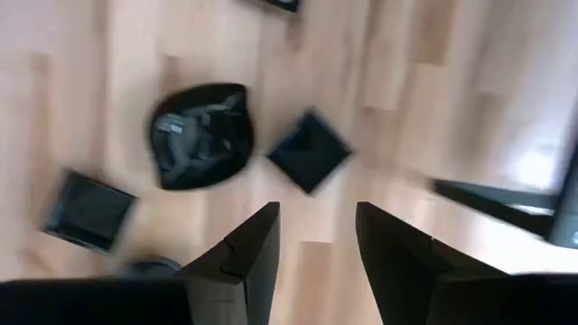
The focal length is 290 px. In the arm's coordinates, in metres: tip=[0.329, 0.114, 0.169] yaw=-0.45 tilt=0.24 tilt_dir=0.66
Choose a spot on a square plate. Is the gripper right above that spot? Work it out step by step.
Square plate: pixel (310, 153)
Where the gripper would land: (286, 156)
Gap right in the image: about 0.023 m
Gap up in the image: about 0.003 m
Image right, in the arm's axes = (cos(yaw), sin(yaw)) = (cos(-0.45), sin(-0.45)) = (0.900, -0.435)
Image up, in the arm's axes = (-sin(yaw), cos(yaw)) = (0.435, 0.900)
Move = gap right * image right + gap up * image up = 0.023 * (0.900, -0.435) + 0.003 * (0.435, 0.900) = (0.022, -0.007) m
New position = tip + move = (0.329, 0.114) + (0.022, -0.007) = (0.351, 0.107) m
Distance to move = sqrt(0.022^2 + (-0.007)^2) = 0.023 m
Lined up (within 0.02 m)? 0.023 >= 0.02, so no
